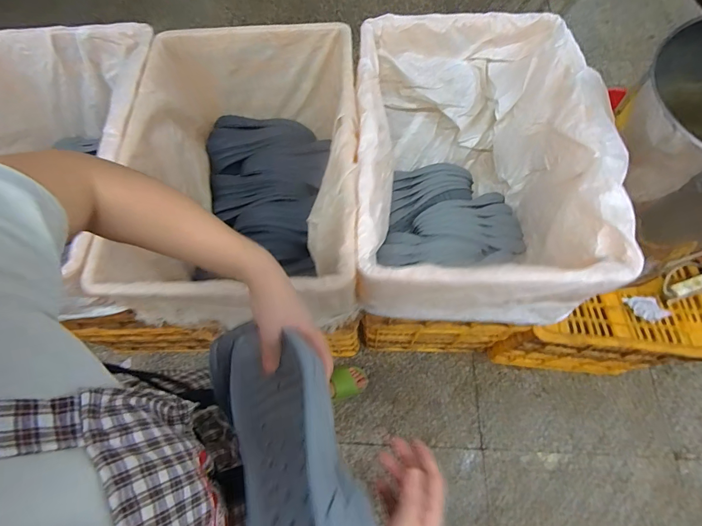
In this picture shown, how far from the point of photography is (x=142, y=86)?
0.779 metres

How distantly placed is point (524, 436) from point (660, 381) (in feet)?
1.770

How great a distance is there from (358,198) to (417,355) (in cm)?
84.3

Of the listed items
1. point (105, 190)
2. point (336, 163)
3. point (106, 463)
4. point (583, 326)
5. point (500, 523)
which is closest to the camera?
point (106, 463)

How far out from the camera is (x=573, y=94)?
0.747 m

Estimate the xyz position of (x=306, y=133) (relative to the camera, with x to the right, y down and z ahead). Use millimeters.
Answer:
(-138, -407, 1116)

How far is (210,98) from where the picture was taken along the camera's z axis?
1.023 meters

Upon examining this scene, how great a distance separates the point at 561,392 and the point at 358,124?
1.157 m

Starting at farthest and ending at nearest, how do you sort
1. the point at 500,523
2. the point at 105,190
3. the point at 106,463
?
the point at 500,523, the point at 105,190, the point at 106,463

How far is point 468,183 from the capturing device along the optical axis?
103.4 centimetres

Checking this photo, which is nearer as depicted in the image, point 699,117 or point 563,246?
point 563,246

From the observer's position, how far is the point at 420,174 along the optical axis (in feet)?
3.382

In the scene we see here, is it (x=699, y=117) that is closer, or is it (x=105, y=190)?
(x=105, y=190)

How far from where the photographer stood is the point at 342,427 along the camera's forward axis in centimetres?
124.8

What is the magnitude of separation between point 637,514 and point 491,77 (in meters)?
1.397

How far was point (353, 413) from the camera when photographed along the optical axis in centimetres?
125.6

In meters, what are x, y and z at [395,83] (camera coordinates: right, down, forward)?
(0.118, -0.481, 0.953)

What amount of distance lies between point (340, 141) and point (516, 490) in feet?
3.932

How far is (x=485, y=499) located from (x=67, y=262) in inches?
50.81

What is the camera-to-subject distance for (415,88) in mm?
955

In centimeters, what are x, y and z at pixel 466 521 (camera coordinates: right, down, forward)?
(35.4, 79.7, 109.6)

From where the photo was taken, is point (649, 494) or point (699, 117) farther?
point (649, 494)

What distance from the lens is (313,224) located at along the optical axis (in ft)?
2.606
